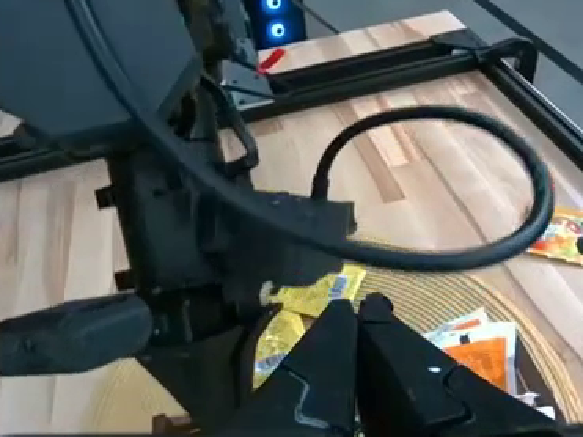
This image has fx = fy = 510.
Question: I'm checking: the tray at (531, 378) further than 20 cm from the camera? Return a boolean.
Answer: True

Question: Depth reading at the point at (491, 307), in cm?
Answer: It's about 41.7 cm away.

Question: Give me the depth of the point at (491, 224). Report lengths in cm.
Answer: The point at (491, 224) sits about 48.7 cm away.

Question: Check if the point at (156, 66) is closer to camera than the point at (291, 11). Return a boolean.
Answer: True

